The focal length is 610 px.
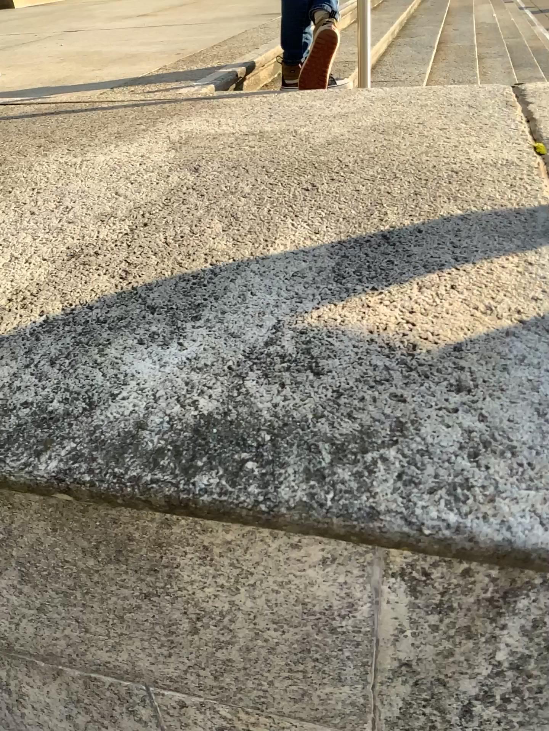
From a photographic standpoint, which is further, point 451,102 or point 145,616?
point 451,102

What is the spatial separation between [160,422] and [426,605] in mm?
346

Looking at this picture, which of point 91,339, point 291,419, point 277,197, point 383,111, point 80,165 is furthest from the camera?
point 383,111

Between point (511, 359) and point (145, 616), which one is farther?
point (145, 616)

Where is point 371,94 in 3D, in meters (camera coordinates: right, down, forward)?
(0.24, -0.65, 1.50)

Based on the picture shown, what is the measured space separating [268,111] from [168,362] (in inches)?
40.3

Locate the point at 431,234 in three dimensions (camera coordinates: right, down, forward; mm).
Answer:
(192, -150, 733)

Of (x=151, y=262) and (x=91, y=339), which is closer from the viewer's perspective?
(x=91, y=339)

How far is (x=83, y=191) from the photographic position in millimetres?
974

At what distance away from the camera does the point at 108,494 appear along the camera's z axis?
459mm

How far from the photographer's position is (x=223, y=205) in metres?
0.86

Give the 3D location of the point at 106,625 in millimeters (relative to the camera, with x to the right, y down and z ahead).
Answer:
(-227, 364, 822)

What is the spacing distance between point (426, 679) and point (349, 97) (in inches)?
50.6

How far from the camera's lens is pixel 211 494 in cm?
44

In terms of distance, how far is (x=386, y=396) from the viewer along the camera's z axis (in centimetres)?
50

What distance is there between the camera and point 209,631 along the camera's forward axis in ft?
2.48

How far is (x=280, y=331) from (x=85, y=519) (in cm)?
32

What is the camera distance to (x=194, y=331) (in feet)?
1.98

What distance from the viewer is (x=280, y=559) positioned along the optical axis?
0.63 m

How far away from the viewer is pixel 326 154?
1016 mm

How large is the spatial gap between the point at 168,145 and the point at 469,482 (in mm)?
954

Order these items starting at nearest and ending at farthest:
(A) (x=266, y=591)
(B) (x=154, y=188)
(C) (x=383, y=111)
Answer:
(A) (x=266, y=591), (B) (x=154, y=188), (C) (x=383, y=111)

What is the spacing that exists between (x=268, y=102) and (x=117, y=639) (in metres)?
1.23
